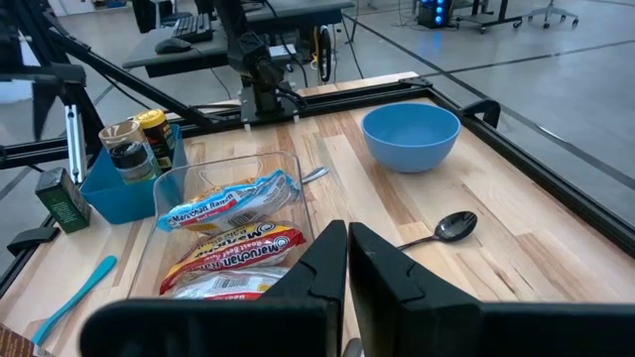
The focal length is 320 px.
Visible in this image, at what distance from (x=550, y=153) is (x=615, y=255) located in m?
2.04

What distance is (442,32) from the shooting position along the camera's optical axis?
441.6 centimetres

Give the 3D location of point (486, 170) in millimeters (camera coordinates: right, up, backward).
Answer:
(265, 16, -503)

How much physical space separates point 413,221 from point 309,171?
0.650 feet

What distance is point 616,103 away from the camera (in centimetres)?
244.5

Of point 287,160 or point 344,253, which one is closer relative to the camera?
point 344,253

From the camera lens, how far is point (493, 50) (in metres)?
3.63

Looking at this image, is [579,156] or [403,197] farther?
[579,156]

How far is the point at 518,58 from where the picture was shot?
11.012 ft

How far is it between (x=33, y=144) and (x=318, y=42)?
4.041 ft

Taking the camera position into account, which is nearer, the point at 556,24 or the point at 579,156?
the point at 579,156

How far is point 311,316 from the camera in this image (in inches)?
1.36

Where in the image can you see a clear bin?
(179,183)

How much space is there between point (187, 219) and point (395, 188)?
0.30 metres

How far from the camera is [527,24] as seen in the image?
438.4cm

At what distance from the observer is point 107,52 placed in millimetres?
3480

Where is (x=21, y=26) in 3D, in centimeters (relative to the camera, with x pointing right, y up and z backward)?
(-48.0, 25.0, -52.2)

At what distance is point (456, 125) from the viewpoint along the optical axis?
0.48 m
